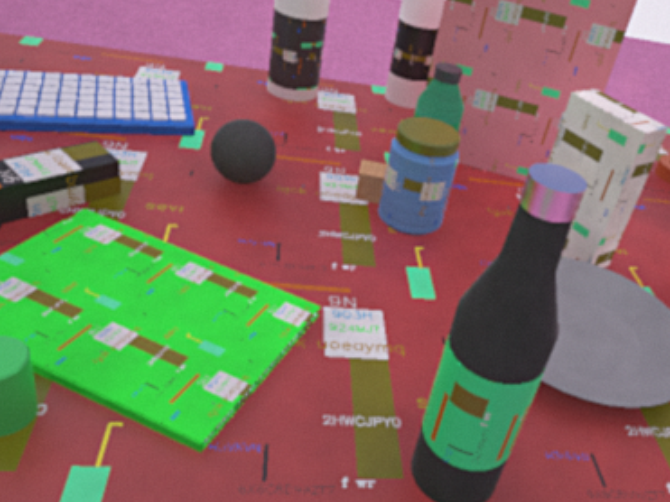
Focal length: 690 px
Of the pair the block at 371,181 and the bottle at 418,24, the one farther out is the bottle.
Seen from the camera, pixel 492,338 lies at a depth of 0.364 m.
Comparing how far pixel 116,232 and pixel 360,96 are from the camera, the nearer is pixel 116,232.
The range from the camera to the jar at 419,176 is 0.656 m.
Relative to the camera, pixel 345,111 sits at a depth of 0.933 m.
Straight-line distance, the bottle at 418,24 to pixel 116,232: 0.499 m.
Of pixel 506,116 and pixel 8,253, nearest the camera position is pixel 8,253.
